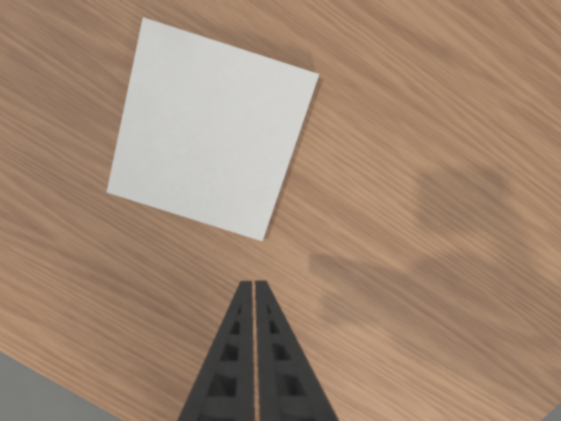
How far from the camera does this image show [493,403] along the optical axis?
202 mm

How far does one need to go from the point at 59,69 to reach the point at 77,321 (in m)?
0.148

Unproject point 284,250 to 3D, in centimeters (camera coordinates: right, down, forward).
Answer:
(0.1, 2.3, 17.2)

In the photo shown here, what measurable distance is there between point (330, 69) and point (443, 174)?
0.268 feet

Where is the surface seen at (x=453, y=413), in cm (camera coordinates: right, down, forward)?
(10.8, 12.9, 20.2)

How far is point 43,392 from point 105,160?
167mm

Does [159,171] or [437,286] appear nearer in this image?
[159,171]

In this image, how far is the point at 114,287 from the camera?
6.68 inches

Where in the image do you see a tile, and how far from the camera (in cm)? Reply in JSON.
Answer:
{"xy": [208, 129], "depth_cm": 14.9}

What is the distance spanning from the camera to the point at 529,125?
6.56 inches

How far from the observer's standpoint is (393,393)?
197 mm

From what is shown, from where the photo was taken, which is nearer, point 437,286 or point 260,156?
point 260,156

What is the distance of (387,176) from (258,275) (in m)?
0.091

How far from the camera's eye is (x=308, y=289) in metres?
0.178

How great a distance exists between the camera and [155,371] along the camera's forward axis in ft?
0.602

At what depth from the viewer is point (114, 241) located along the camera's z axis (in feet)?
0.537

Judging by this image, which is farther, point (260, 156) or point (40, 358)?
point (40, 358)

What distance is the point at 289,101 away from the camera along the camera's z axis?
0.149 m
